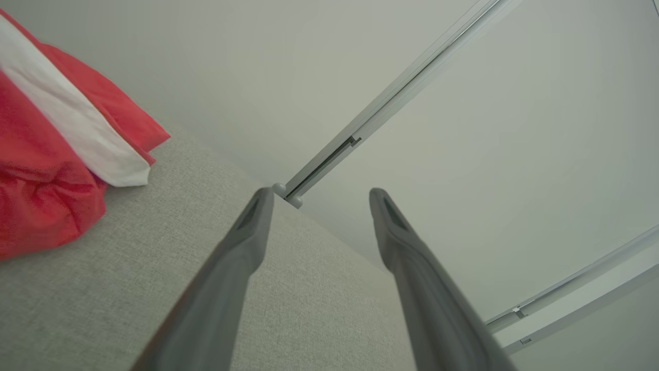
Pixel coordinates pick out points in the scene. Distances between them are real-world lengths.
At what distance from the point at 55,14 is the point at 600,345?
6.317 feet

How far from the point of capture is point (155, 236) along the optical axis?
224 mm

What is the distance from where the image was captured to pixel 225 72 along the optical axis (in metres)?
0.604

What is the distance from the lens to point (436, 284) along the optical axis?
0.065 m

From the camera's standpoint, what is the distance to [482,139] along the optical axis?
71.0cm

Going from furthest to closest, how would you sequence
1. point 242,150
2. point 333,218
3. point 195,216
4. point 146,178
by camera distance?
point 333,218 > point 242,150 > point 195,216 > point 146,178

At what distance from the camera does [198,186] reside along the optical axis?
311mm

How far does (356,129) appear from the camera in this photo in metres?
0.690

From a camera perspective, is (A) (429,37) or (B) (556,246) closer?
(A) (429,37)

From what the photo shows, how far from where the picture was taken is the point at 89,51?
56.5 centimetres

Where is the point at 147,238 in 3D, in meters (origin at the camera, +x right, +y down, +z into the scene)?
(-0.158, 0.051, 0.217)

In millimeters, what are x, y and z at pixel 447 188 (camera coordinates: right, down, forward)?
(375, 27, 786)

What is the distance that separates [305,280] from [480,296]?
3.398 feet

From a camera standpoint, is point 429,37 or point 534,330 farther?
point 534,330

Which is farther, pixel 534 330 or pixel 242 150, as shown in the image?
pixel 534 330

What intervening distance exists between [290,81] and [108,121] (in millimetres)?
495

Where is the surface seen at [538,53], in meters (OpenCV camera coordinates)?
(0.532, -0.319, 0.605)

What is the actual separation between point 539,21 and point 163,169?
0.838m

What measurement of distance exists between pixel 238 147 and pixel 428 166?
1.811 ft

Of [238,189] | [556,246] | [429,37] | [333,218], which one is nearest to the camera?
[238,189]

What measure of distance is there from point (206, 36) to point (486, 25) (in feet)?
2.148

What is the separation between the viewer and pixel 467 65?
0.617m

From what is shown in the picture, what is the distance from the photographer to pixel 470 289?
100.8 cm
